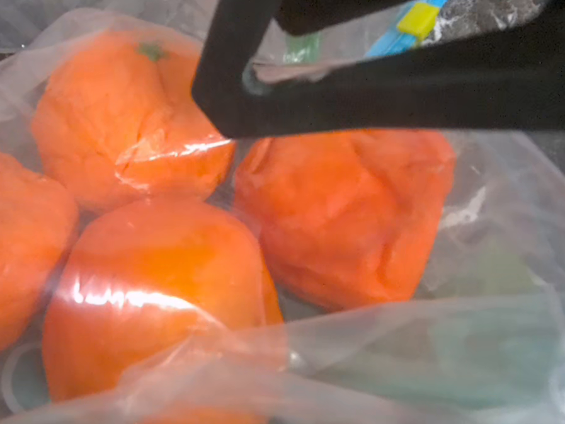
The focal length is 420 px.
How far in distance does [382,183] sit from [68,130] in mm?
95

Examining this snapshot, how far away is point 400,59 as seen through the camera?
7.7 centimetres

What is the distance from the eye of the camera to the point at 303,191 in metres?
0.132

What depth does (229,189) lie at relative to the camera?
136 mm

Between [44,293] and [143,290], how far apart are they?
31 millimetres

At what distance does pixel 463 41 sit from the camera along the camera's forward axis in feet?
0.237

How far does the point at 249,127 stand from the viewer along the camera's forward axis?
0.092m

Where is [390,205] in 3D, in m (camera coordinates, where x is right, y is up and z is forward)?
(0.029, 0.002, 0.133)

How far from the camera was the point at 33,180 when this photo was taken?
11.4 cm

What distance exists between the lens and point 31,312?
0.108 m

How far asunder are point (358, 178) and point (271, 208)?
0.088ft

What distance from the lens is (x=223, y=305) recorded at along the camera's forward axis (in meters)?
0.110

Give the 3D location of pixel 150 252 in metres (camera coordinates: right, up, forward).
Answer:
(-0.036, -0.010, 0.111)

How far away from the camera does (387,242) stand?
131 mm

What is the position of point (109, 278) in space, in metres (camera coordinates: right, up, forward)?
(-0.046, -0.017, 0.106)

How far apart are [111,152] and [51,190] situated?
0.068 feet
